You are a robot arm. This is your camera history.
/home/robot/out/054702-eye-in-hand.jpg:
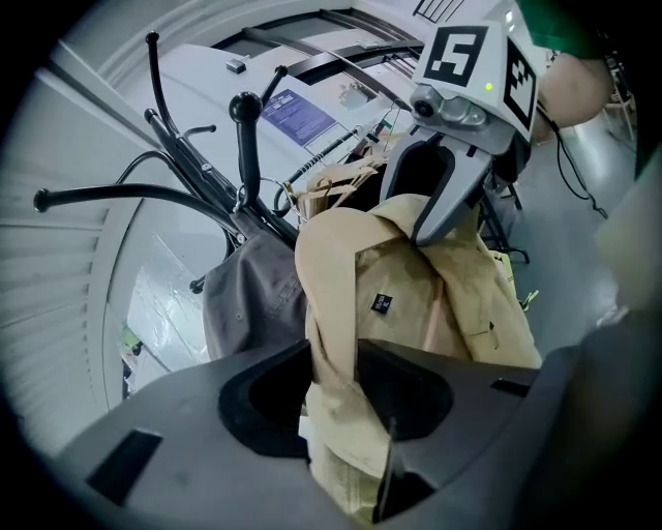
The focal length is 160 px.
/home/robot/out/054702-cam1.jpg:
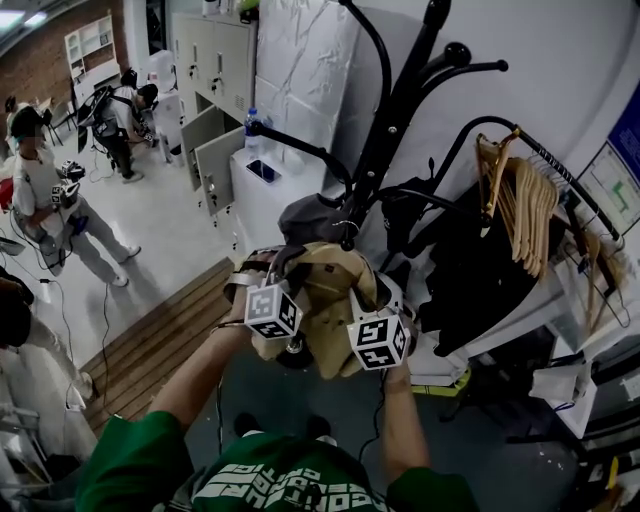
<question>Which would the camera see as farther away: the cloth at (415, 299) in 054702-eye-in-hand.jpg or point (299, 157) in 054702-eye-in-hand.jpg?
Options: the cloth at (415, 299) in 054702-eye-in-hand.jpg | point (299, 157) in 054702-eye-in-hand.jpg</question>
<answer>point (299, 157) in 054702-eye-in-hand.jpg</answer>
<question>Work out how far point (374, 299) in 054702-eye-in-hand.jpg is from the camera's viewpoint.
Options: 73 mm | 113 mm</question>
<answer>113 mm</answer>
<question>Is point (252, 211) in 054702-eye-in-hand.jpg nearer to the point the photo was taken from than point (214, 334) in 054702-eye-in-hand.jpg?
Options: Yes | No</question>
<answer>No</answer>
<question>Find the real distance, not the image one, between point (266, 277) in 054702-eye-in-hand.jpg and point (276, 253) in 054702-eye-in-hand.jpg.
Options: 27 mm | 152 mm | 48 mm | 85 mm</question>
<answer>27 mm</answer>
